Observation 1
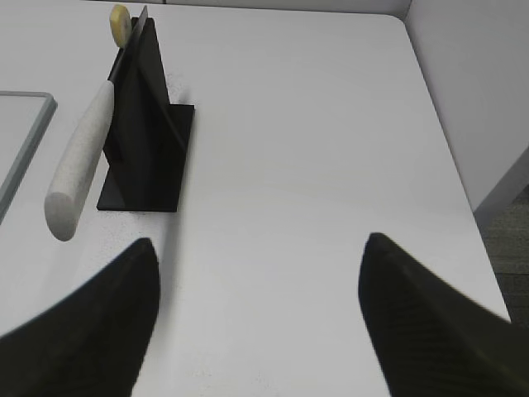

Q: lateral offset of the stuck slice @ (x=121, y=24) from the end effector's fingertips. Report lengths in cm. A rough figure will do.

12 centimeters left

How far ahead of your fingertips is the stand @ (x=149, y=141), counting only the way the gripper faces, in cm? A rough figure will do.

29 centimeters

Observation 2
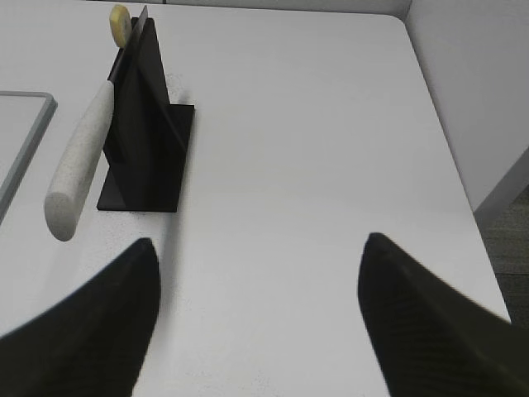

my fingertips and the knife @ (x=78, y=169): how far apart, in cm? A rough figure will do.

17 centimeters

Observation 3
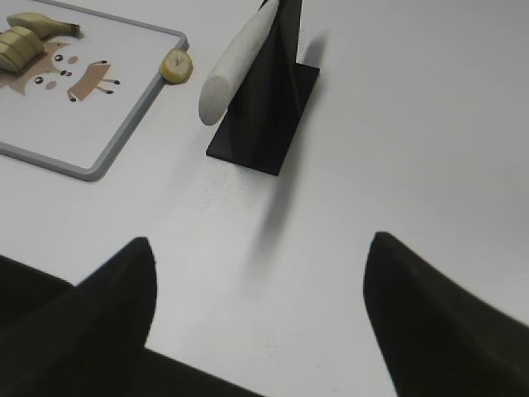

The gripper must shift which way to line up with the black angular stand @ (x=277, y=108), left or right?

Right

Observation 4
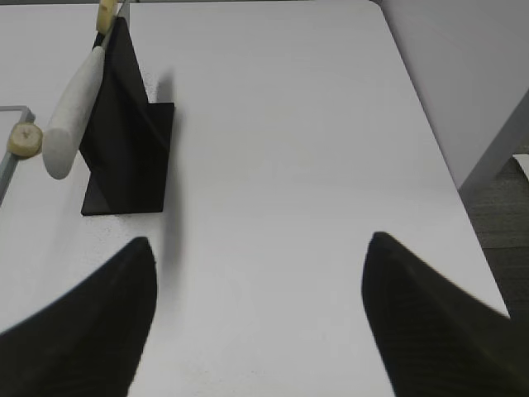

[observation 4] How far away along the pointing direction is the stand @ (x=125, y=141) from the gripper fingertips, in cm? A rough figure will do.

27 centimeters

